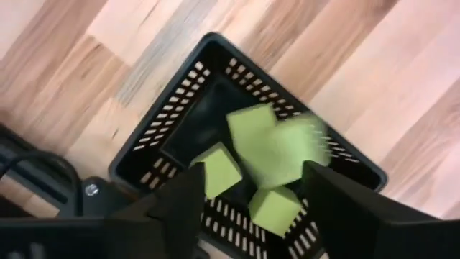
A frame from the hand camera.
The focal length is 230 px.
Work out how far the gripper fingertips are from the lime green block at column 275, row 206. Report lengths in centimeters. Distance is 8.5 cm.
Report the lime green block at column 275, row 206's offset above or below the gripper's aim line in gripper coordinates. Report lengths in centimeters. It's 6.1 cm down in the gripper's frame.
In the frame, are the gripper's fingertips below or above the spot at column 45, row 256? In the frame, the gripper's fingertips are above the spot at column 45, row 256.
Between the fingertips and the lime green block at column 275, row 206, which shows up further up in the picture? The fingertips are further up in the picture.
